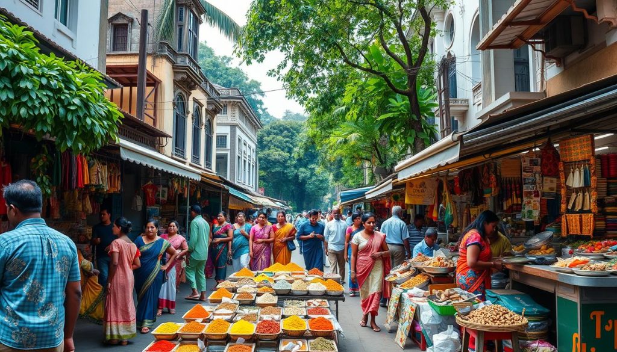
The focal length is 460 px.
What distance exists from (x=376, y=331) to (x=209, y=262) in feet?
23.5

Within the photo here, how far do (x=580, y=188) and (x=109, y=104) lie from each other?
639 cm

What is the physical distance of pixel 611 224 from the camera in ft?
20.4

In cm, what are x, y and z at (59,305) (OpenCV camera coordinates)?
(-190, 99, 351)

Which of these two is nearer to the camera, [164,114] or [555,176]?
[555,176]

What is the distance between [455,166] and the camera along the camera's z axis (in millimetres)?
8797

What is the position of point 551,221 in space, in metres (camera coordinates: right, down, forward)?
(4.52, 0.85, 8.56)

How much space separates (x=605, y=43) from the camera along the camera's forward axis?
7.84m

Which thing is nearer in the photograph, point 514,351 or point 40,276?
point 40,276

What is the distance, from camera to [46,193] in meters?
6.36

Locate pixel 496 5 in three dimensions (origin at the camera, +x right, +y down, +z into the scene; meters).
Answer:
(4.92, -4.46, 12.01)

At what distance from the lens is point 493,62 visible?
12227 millimetres

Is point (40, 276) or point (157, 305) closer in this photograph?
point (40, 276)

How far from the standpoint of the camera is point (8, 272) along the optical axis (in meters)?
3.23

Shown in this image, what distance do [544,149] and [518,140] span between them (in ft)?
2.19

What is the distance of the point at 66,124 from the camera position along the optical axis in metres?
5.54

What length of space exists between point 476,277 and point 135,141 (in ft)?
36.6

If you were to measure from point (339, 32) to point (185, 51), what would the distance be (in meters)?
8.98

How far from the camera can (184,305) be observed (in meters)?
10.4

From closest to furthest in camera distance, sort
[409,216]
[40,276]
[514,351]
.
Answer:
[40,276] → [514,351] → [409,216]

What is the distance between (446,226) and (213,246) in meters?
5.97

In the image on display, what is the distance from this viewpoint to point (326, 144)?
29016 millimetres

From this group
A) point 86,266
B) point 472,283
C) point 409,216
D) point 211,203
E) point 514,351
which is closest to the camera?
point 514,351
